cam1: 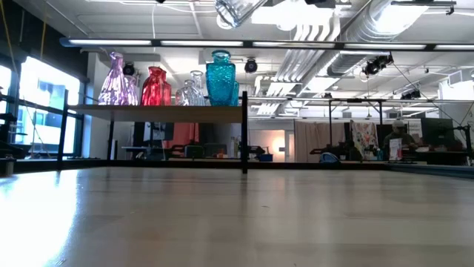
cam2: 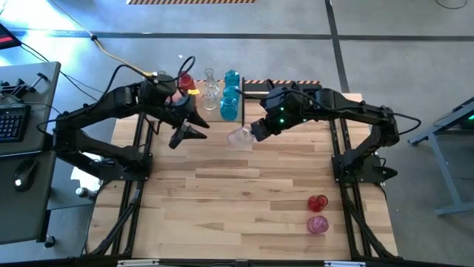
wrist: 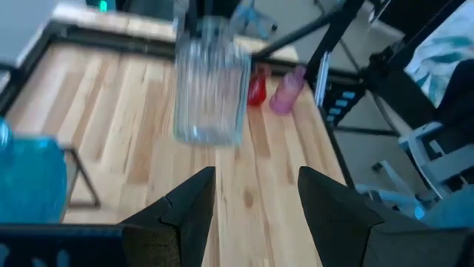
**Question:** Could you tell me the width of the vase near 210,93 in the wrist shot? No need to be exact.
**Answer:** Approximately 6 cm.

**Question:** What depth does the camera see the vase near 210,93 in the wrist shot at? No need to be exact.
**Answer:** Roughly 18 cm.

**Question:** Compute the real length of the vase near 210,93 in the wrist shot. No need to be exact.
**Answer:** close to 10 cm

